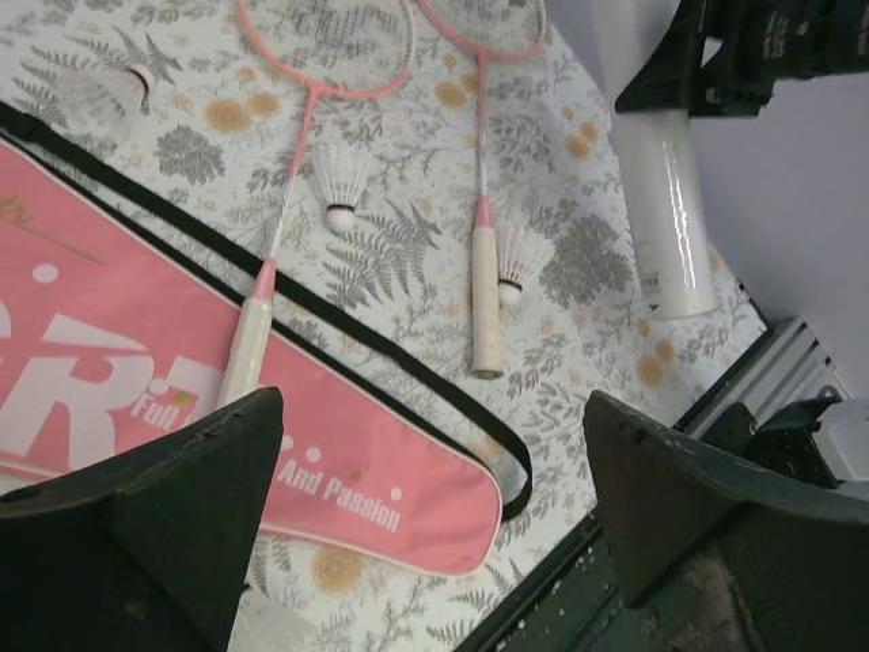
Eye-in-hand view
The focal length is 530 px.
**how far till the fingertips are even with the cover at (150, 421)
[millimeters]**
120 millimeters

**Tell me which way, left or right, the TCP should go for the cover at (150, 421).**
left

